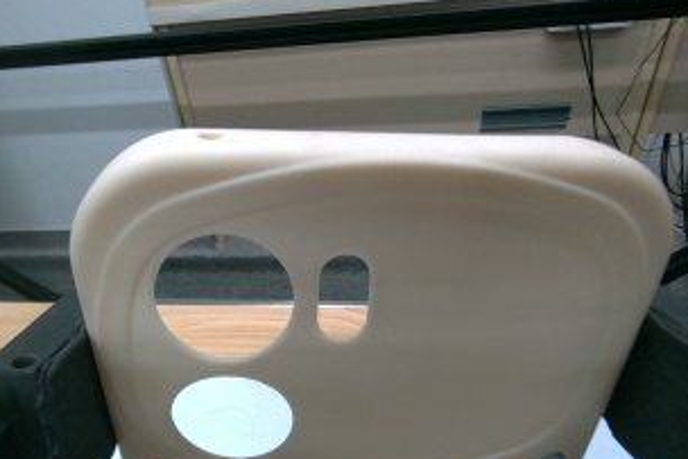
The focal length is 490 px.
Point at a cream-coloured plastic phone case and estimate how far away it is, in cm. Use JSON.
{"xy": [505, 229], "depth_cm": 6.4}
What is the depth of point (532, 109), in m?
1.243
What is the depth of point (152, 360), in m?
0.073
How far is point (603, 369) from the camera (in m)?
0.074
